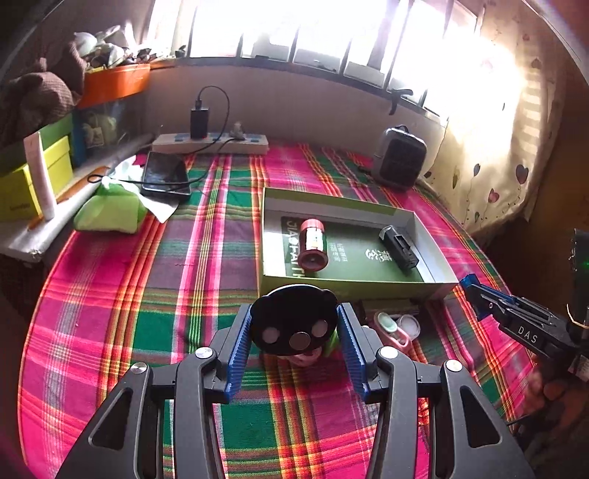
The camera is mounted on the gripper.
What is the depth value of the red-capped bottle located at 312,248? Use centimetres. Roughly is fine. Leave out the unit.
22
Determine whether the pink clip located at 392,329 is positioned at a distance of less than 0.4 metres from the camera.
yes
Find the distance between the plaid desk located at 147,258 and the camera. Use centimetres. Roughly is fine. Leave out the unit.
21
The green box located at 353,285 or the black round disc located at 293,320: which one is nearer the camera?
black round disc
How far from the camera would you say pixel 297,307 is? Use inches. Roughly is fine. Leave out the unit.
4
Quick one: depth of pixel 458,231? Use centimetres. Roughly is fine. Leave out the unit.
42
